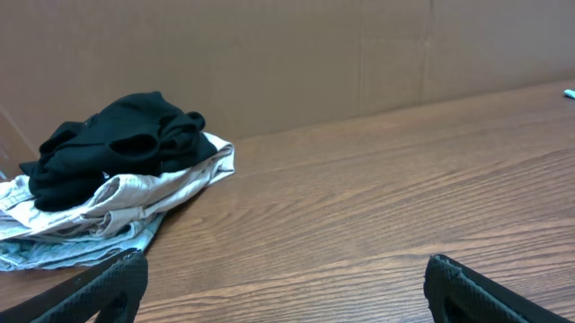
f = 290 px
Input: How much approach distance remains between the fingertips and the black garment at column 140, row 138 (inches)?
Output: 9.2 in.
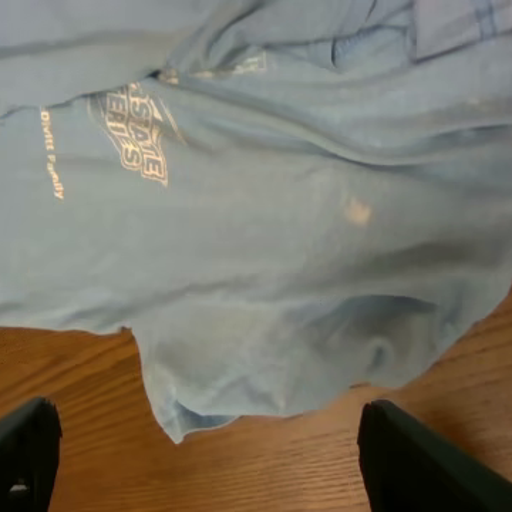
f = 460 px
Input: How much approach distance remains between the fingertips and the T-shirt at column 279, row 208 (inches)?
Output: 7.7 in.
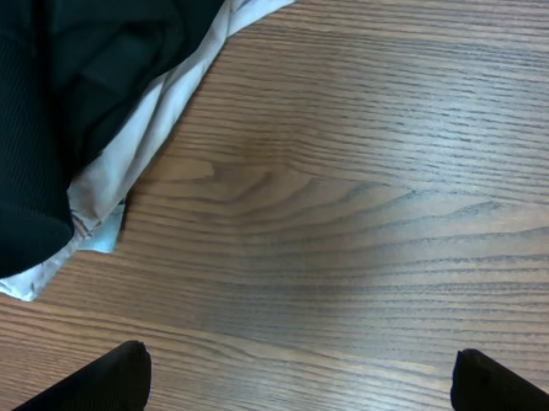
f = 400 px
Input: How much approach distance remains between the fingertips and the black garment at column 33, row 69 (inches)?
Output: 3.4 in.
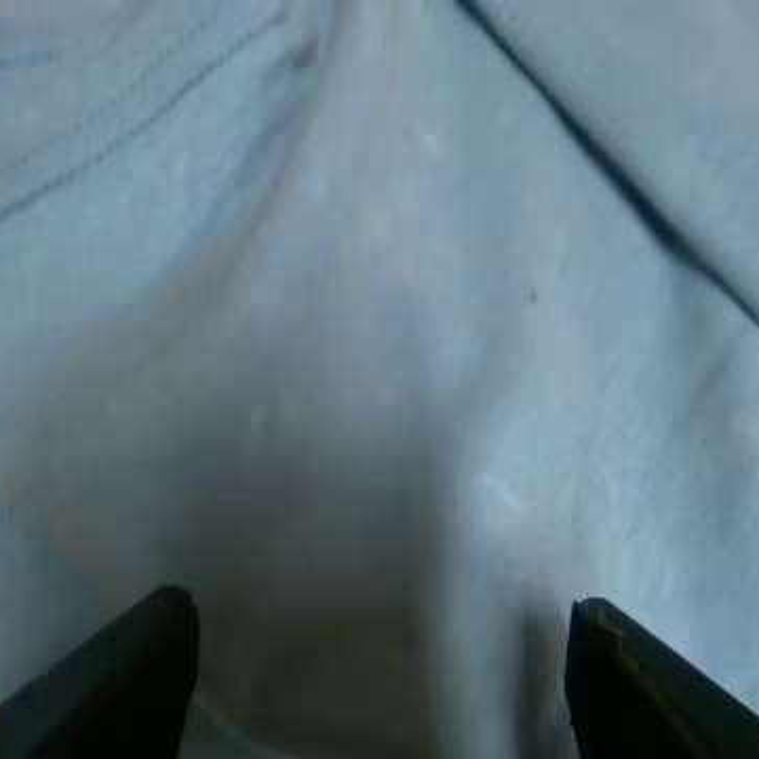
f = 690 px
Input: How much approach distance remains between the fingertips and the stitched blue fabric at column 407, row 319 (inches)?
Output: 2.3 in.
